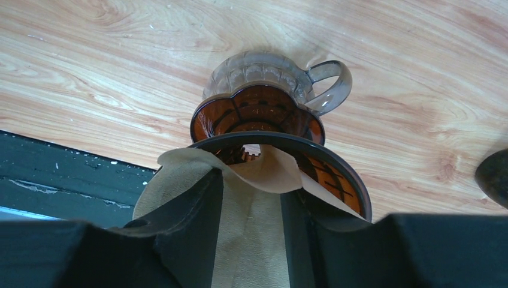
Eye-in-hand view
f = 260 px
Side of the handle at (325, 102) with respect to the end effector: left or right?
right

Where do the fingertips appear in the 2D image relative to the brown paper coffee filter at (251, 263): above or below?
Above.

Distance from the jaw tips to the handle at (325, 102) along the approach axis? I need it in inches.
2.1

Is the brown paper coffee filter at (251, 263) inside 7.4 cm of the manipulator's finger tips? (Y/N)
Y.

